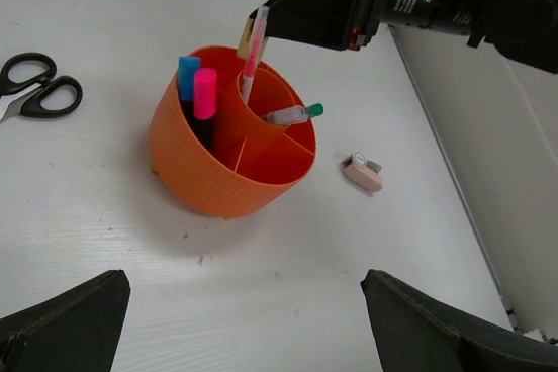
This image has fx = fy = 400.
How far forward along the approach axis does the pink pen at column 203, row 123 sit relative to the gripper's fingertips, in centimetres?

19.4 cm.

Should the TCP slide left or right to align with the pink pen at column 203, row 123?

Left.

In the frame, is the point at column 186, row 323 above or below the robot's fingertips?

Below.

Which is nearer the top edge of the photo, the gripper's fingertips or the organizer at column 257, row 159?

The organizer at column 257, row 159.

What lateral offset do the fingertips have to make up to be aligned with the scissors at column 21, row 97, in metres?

Left by 0.199 m.

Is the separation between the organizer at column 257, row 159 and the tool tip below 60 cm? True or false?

True.

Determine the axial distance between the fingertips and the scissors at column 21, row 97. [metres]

0.221 m.

